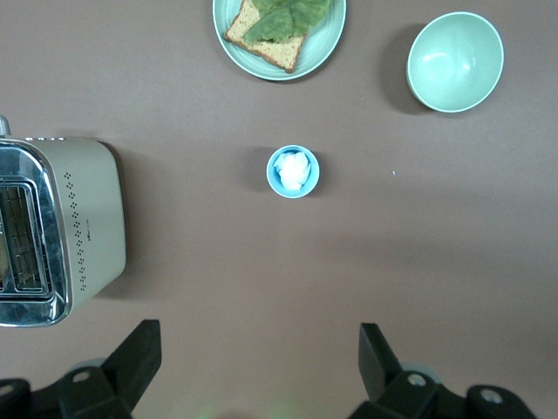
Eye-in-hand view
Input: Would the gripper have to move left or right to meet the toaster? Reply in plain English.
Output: Left, judging by the image.
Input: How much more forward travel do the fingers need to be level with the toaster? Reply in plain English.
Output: Around 26.9cm to go.
